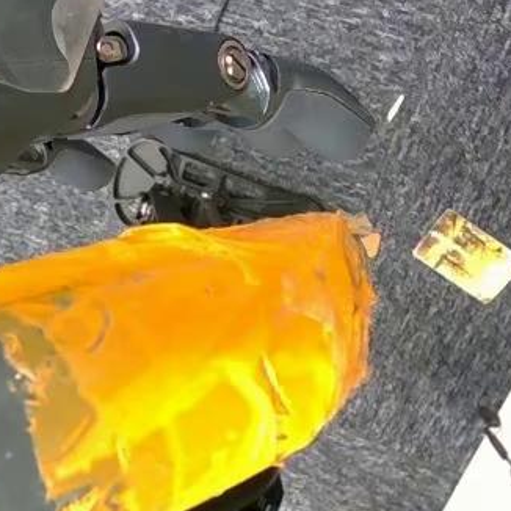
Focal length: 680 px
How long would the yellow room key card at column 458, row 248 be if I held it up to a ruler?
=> approximately 0.086 m
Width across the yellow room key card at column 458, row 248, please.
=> approximately 0.052 m
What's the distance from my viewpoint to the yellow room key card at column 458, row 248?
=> approximately 0.630 m
